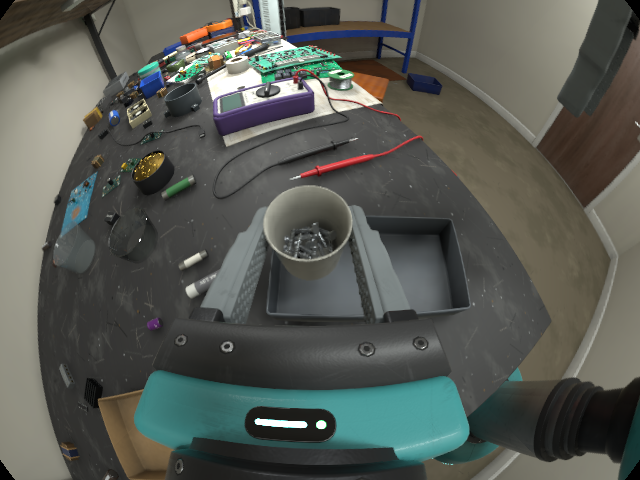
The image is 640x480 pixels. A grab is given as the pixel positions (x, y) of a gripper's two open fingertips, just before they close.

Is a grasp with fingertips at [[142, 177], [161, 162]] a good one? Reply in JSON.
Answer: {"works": false, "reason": "too_narrow"}

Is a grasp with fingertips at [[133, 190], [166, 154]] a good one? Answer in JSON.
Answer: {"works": true}

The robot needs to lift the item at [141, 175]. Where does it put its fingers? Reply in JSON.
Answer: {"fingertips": [[134, 193], [175, 157]]}

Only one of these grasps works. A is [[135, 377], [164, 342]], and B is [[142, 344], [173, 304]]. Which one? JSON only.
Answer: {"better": "B", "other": "misses"}

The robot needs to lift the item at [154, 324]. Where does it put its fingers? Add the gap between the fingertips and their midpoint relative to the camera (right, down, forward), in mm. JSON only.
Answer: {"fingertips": [[154, 312], [160, 338]], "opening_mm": 33, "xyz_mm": [-184, 96, 207]}

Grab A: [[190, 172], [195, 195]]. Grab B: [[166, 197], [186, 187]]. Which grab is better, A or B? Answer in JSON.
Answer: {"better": "A", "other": "too_narrow"}

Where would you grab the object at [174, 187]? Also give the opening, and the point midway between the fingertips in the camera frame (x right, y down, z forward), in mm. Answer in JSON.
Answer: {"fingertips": [[179, 177], [180, 205]], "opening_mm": 58, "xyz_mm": [-203, -72, 292]}

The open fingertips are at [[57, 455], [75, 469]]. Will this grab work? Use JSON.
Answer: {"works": false, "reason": "misses"}

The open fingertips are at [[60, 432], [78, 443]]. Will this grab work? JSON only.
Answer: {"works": false, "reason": "slips"}

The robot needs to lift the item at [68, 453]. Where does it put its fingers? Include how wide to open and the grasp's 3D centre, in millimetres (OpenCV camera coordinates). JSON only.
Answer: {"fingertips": [[64, 429], [78, 469]], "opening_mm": 70, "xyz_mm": [-380, 321, 90]}

